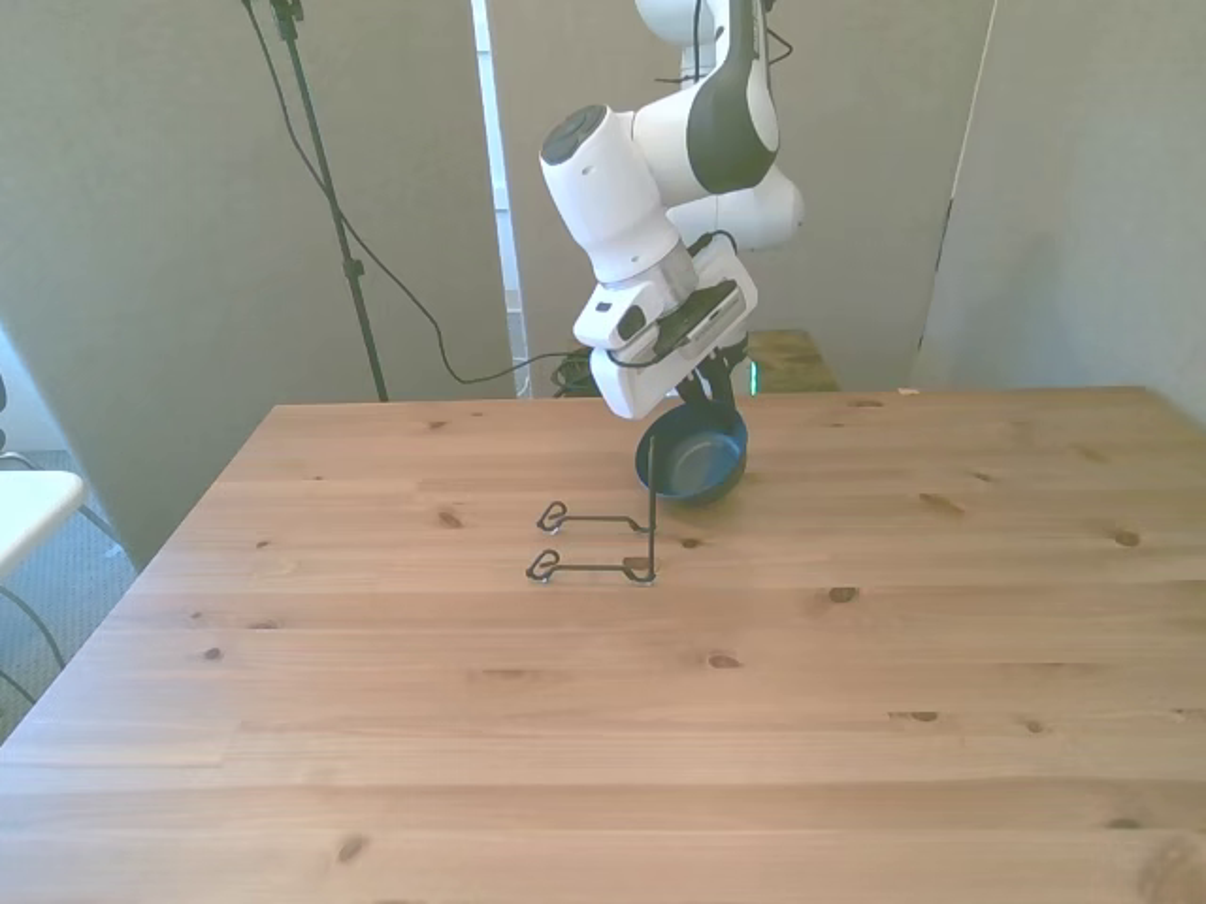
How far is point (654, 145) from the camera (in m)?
0.658
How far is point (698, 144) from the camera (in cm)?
63.3
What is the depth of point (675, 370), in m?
0.730
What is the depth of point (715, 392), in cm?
77.6
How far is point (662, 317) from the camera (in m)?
0.701
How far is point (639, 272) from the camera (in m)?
0.661
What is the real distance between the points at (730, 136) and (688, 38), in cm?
23.1
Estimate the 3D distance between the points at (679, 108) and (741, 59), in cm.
6.9
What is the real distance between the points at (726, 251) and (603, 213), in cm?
16.1
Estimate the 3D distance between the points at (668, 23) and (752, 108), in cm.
22.2
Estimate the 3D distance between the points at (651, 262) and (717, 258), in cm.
9.7
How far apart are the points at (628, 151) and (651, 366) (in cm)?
19.3
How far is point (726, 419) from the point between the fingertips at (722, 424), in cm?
1.6
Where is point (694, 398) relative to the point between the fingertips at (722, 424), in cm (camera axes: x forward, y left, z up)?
-3.2, 3.5, 2.6
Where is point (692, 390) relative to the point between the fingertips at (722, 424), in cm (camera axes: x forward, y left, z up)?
-4.7, 3.8, 3.3
